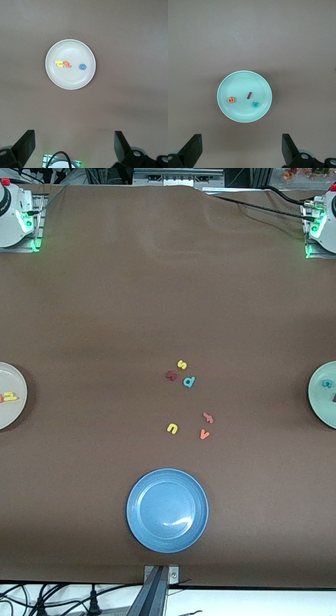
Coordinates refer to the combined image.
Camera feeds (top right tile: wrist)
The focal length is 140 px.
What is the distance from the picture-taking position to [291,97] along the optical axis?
1.710 ft

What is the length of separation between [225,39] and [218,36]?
2.5 cm

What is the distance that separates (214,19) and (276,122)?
43.9cm

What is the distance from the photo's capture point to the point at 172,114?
0.520 meters

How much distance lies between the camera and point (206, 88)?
501 millimetres

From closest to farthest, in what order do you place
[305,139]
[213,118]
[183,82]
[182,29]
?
[182,29]
[183,82]
[213,118]
[305,139]

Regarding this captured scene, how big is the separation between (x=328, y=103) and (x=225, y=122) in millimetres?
415

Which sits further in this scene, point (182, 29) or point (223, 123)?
point (223, 123)

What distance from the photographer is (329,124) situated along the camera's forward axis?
1.816ft

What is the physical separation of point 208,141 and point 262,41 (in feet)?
1.478

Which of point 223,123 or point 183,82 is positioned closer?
point 183,82

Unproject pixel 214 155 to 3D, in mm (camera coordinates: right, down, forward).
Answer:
(-159, 305, 569)

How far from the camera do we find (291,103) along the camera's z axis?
1.727 feet

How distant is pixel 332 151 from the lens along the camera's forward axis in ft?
1.922

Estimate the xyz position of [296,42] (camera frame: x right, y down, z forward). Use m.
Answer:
(0.156, -0.144, 0.475)

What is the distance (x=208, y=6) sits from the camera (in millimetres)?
438

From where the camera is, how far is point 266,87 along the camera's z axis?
49.1 centimetres

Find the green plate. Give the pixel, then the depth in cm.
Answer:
[243,84], 49.7 cm
